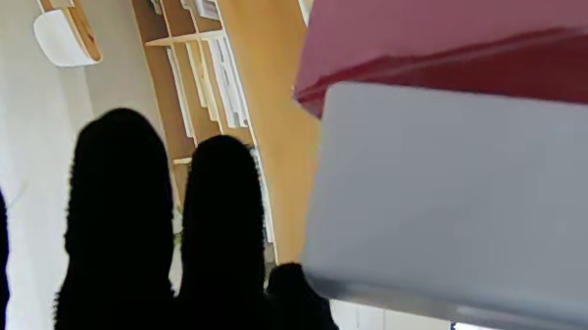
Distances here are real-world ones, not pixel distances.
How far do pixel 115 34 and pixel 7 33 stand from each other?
9.5 cm

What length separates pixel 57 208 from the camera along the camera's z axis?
0.365m

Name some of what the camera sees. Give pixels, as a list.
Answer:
- scraper [527, 207]

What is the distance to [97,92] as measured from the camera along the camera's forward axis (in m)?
0.420

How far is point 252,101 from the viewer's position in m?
0.556

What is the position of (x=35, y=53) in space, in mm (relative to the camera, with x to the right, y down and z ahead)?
(-197, -85, 390)

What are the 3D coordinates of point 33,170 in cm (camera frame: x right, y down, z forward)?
(-18.4, 0.4, 36.0)

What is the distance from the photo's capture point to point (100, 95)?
422 mm

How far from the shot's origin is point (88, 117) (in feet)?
1.334

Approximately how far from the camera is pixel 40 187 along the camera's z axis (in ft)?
1.180

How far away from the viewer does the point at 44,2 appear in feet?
1.346

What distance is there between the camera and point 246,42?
582 millimetres
